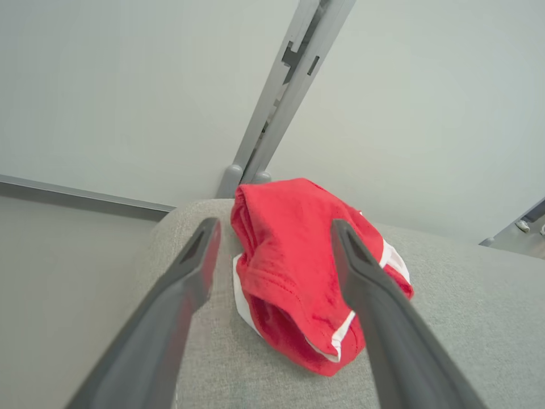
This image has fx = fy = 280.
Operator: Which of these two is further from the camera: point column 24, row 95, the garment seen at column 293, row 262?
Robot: Point column 24, row 95.
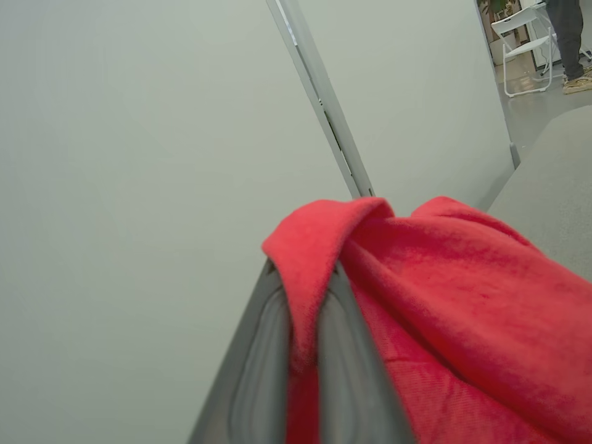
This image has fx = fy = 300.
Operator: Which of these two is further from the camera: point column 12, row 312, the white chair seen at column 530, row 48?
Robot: The white chair seen at column 530, row 48.
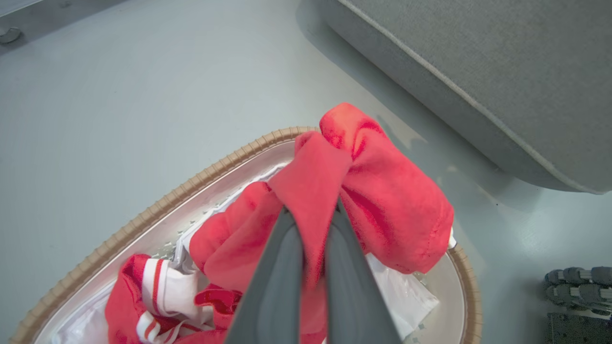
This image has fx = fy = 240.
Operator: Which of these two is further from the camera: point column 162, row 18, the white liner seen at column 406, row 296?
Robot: Point column 162, row 18.
